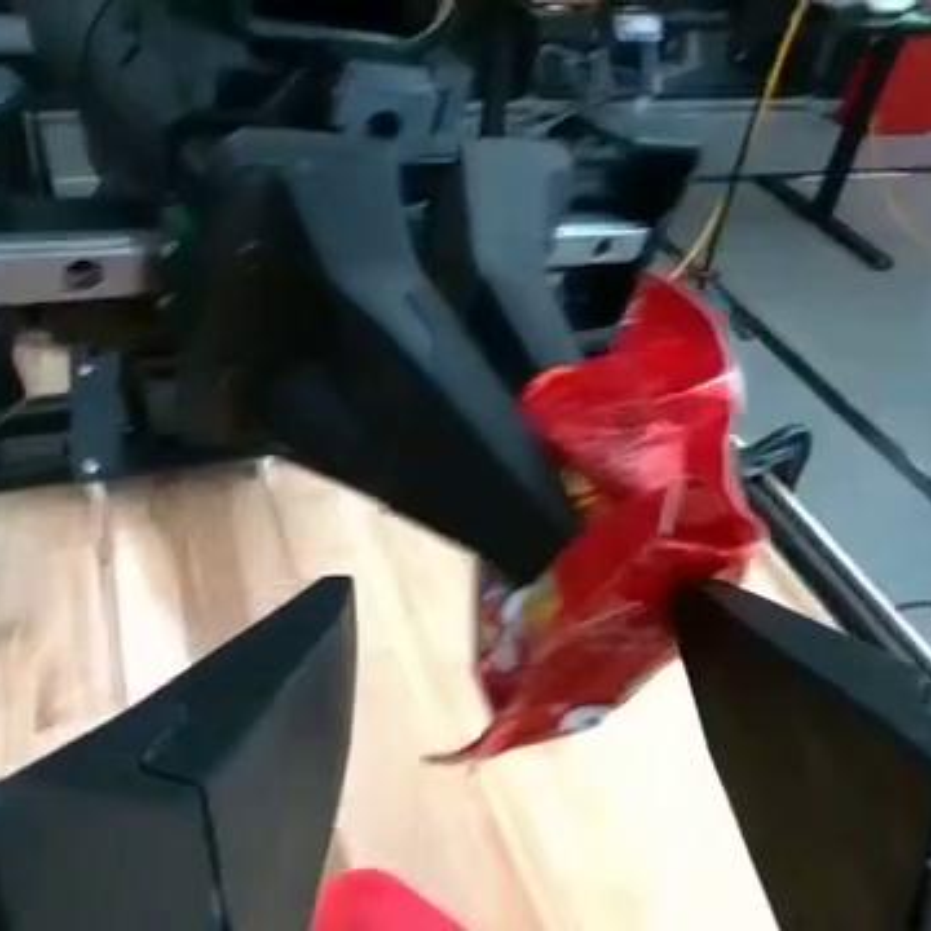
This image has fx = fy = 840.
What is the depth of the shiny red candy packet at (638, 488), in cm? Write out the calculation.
True size ≈ 6.6 cm
Edge pixels: (580, 728), (686, 291)
Size in pixels = sqrt((686 - 580)^2 + (728 - 291)^2) = 450 px
Distance from the camera = focal length * true size / size in pixels = 840 * 6.6 / 450 = 12.3 cm
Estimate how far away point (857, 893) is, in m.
0.07
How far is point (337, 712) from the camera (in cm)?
9.2
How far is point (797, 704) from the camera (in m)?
0.08
